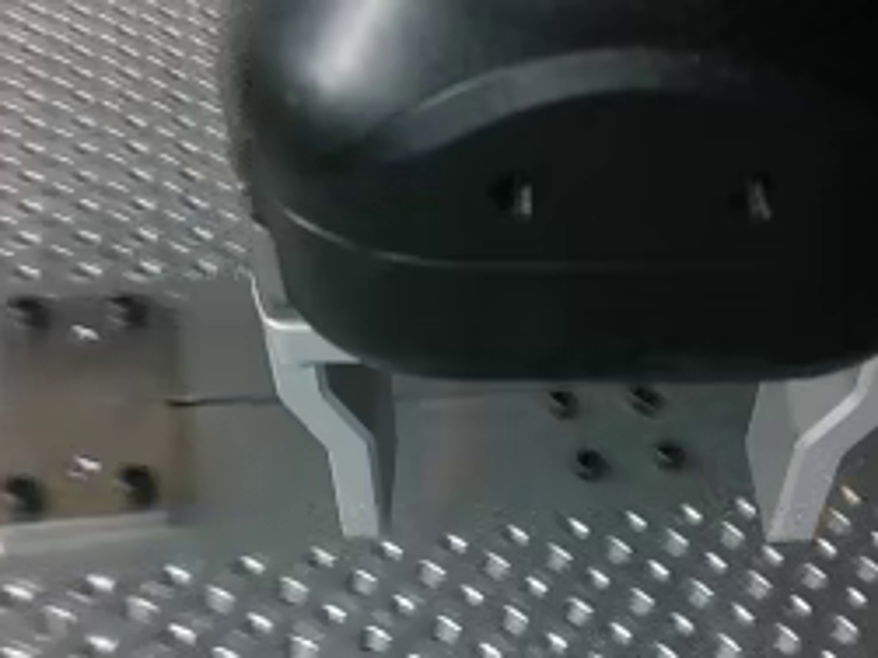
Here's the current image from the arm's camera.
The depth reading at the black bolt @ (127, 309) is 357 mm.
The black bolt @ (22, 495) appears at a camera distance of 300 mm.
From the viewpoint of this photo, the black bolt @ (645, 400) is 379 mm away.
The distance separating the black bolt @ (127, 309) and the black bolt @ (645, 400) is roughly 181 mm.
